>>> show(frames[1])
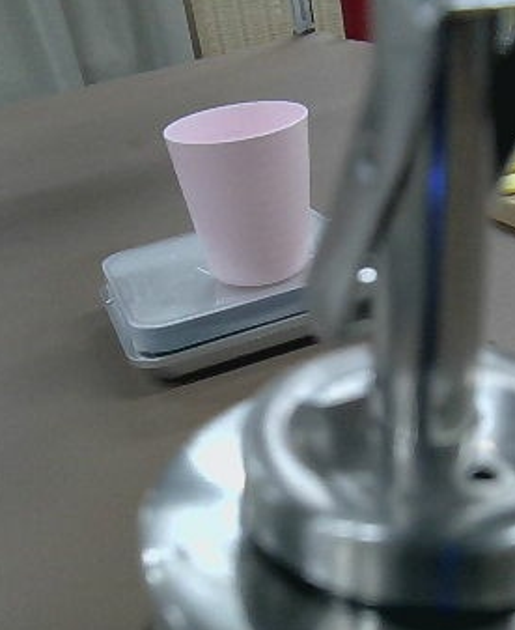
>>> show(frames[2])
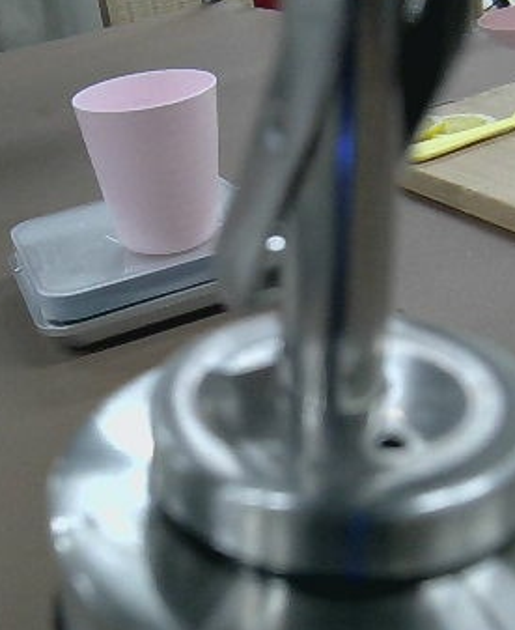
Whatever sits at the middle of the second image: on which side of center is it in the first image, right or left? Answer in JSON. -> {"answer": "right"}
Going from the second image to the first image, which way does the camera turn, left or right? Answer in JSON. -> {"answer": "left"}
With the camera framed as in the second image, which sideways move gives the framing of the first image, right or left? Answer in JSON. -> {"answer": "left"}
